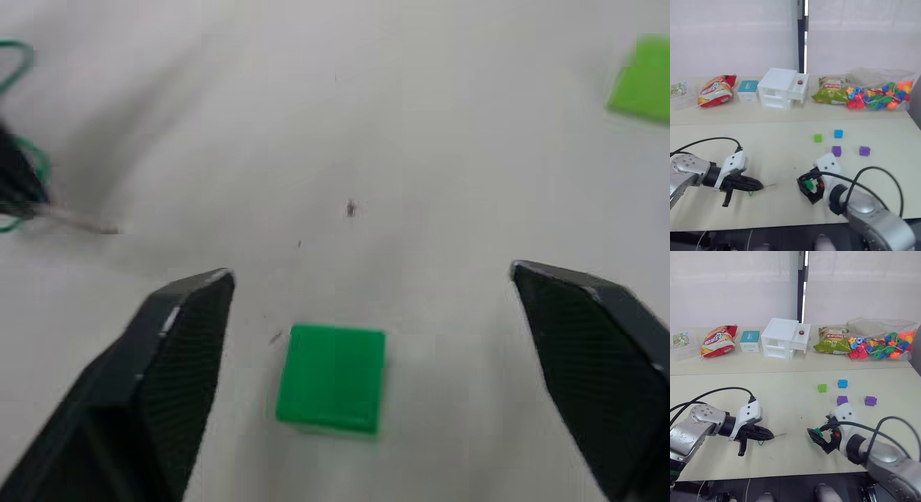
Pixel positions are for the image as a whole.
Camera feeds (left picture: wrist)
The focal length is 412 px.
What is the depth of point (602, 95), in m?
0.192
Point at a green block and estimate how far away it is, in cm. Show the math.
Position in the image: (332, 378)
Edges: (327, 430), (335, 325)
Size in the image = sqrt((335 - 327)^2 + (430 - 325)^2) = 105 px
Actual size: about 2.9 cm
Distance from the camera = focal length * actual size / size in the image = 412 * 2.9 / 105 = 11.4 cm
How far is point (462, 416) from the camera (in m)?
0.117
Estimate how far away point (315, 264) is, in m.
0.161
